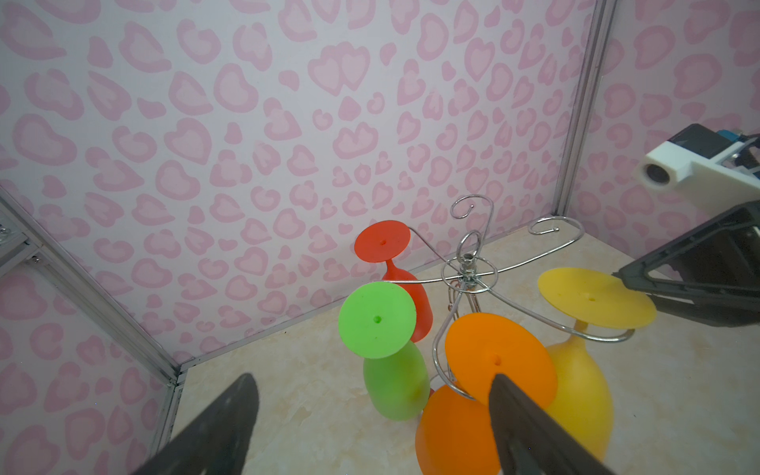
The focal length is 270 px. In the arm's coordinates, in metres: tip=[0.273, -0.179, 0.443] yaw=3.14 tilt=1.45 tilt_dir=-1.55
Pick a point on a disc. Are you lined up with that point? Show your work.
Disc: at (587, 294)
Spot straight below the gripper: below the picture
Offset right in the picture ~ 0.173 m
Offset up in the picture ~ 0.109 m
Picture right, in the arm's axes = (cos(yaw), sin(yaw)) = (cos(3.14), sin(3.14)) = (-1.000, 0.002)
Picture up, in the arm's axes = (-sin(yaw), cos(yaw)) = (-0.002, -1.000)
Move = offset right * picture right + offset up * picture up = 0.173 * (-1.000, 0.002) + 0.109 * (-0.002, -1.000) = (-0.173, -0.109) m
Goal = tip + move = (0.273, -0.179) + (-0.173, -0.109) = (0.100, -0.288) m
Distance to move = sqrt((-0.173)**2 + (-0.109)**2) = 0.204 m
Lined up (within 0.02 m)? 0.204 >= 0.02, so no
